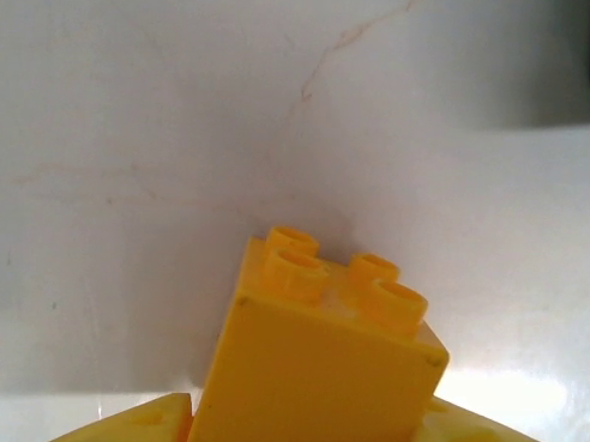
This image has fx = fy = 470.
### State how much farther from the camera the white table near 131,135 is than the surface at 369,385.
0.021 m.

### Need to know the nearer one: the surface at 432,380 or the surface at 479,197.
The surface at 432,380.

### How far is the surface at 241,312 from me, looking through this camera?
The surface at 241,312 sits about 0.066 m away.

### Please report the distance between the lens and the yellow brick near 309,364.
Close to 0.068 m.

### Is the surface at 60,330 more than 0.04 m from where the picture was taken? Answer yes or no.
Yes.

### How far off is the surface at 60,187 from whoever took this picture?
Estimated at 0.091 m.

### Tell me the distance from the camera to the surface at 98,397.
Depth: 0.100 m.

